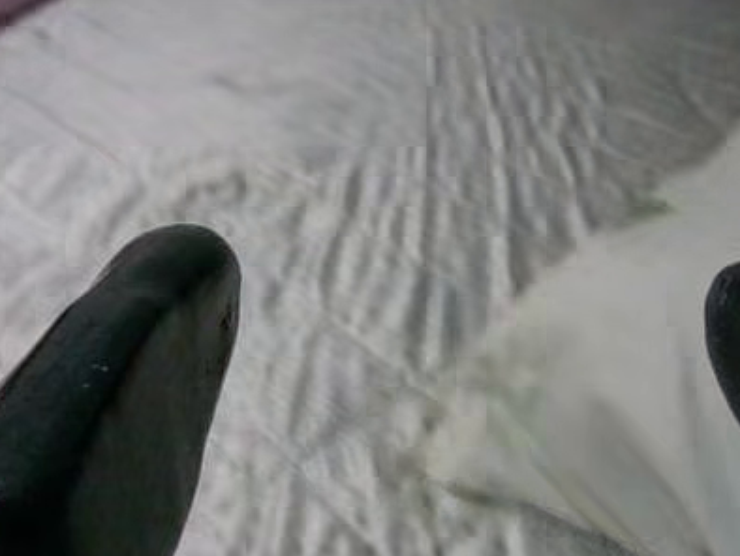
please estimate depth for point 637,401
Give it in mm.
Answer: 343
How far back is point 468,230 relative to point 64,399, as seen by the camera (mm)?
Answer: 586
does point 258,367 sit further than 690 millimeters away from the lens
Answer: No
How far away from the viewer does point 592,154 sit (mm)?
Answer: 755
